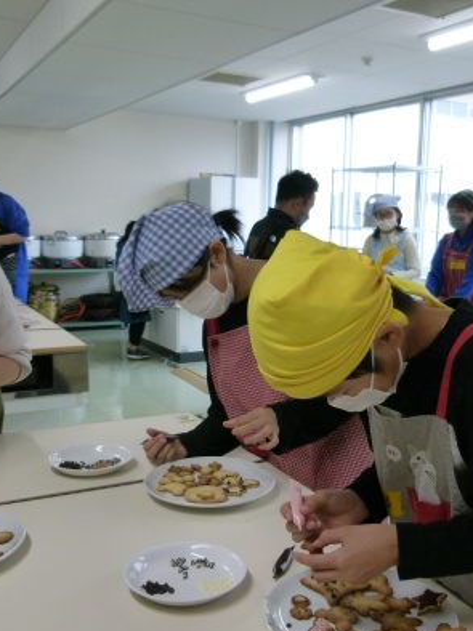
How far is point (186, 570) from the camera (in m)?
1.091
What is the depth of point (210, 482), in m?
1.456
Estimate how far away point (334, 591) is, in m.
1.036
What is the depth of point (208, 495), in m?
1.348
